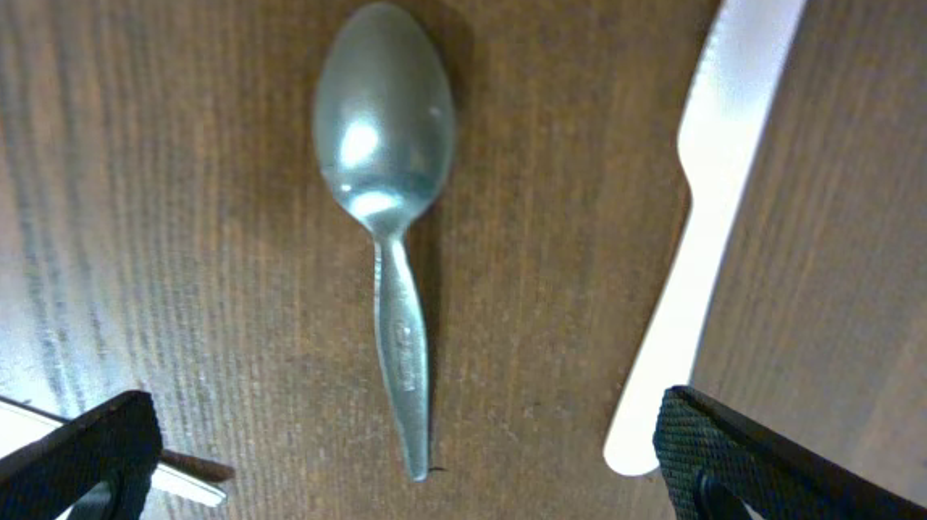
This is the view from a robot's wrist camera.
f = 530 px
three-part end effector move to the small spoon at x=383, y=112 = Left 0 cm, up 5 cm, forward 3 cm.
the white plastic knife at x=742, y=62 lateral side relative to the gripper = Right.
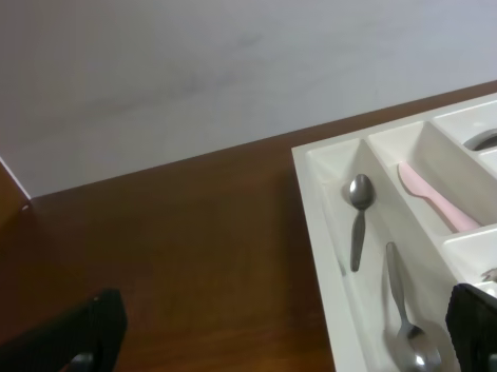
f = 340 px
three-part end effector move to the metal spoon at x=416, y=351 = Right 9 cm, down 14 cm, forward 9 cm.
the pale pink utensil lateral side relative to the gripper = Right.
